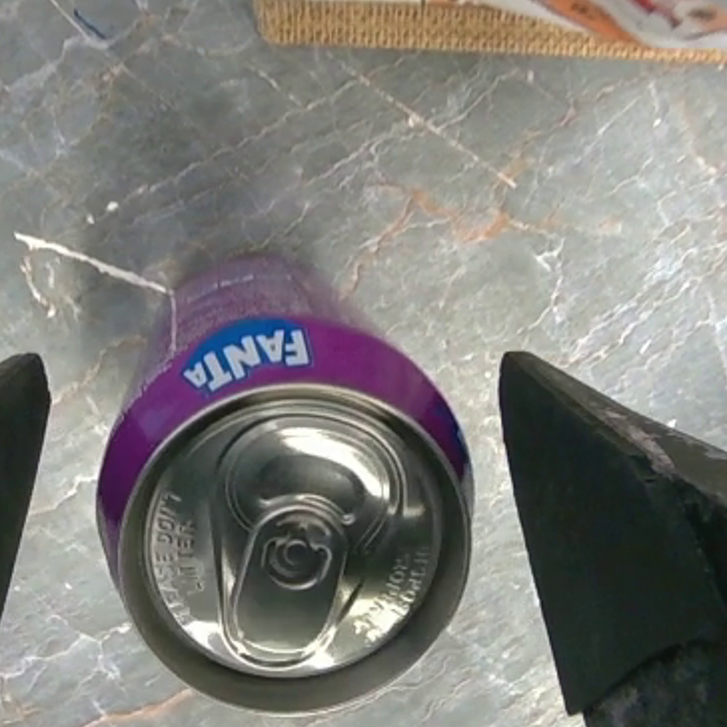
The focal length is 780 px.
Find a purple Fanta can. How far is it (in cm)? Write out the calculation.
Position in the image: (284, 492)
Opposite edges: (210, 693), (365, 325)
Size in the image = sqrt((365 - 210)^2 + (693 - 325)^2) = 399 px
Actual size ≈ 6.2 cm
Depth = focal length * actual size / size in the image = 780 * 6.2 / 399 = 12.1 cm
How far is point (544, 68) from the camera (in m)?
0.225
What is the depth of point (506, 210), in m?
0.229
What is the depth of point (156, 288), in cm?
22.3
